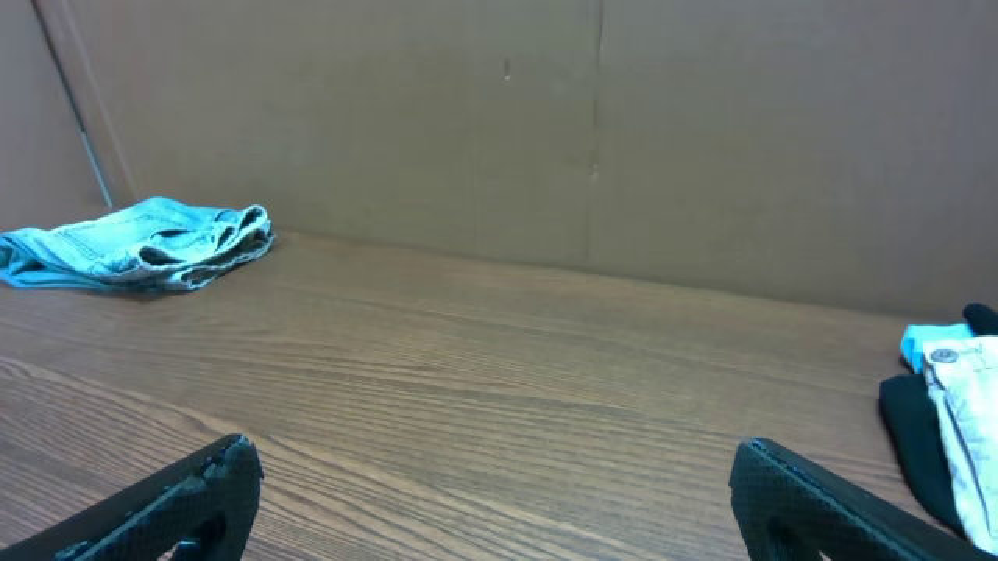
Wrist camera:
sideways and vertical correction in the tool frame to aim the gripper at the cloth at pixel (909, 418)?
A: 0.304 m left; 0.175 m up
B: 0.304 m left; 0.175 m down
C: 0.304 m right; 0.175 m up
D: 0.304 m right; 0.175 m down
D
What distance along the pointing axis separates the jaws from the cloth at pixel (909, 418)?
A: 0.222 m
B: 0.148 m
A
